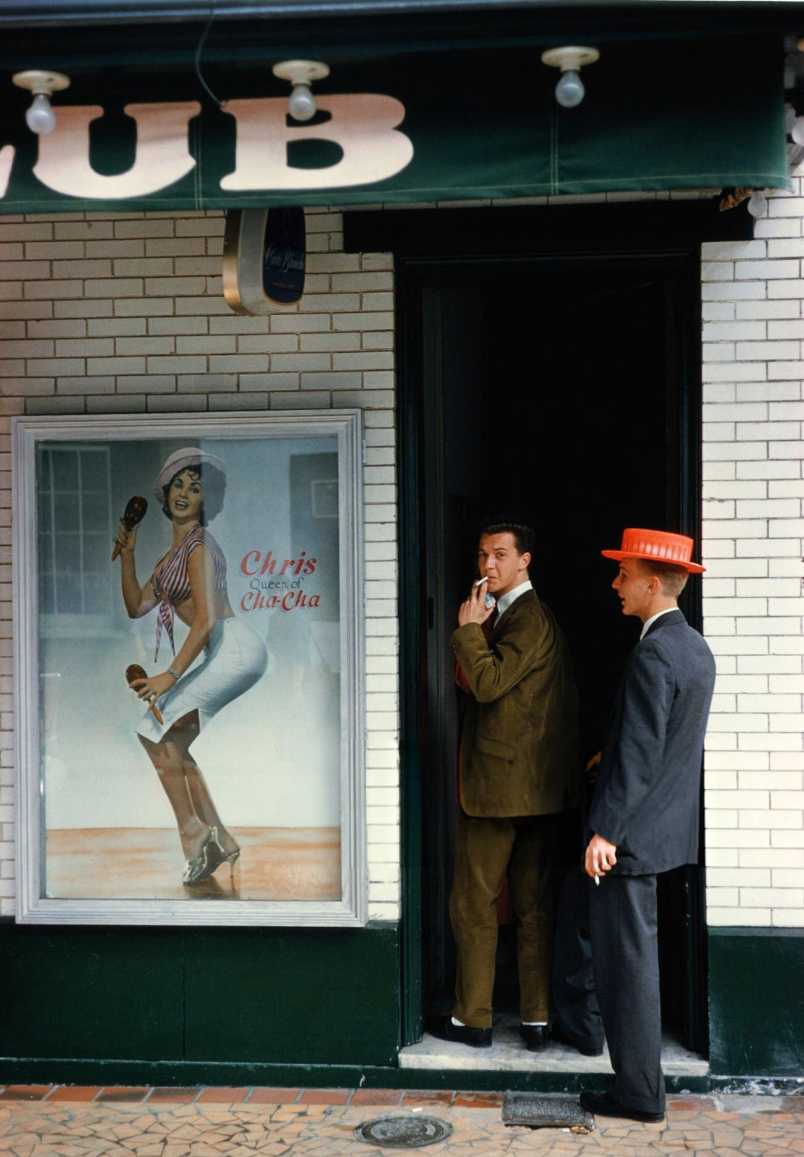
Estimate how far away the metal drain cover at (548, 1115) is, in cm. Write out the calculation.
Edges: (502, 1107), (593, 1116)
Physical span ≈ 34.0 cm
Apparent span = √((593 - 502)² + (1116 - 1107)²) = 91 px
Focal length ≈ 1300 px
Depth = focal length × physical span / apparent span = 1300 × 34.0 / 91 = 485.7 cm
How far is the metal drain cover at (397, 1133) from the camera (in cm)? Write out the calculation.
Edges: (354, 1132), (452, 1132)
Physical span ≈ 35.4 cm
Apparent span = 452 - 354 = 98 px
Depth = focal length × physical span / apparent span = 1300 × 35.4 / 98 = 469.6 cm
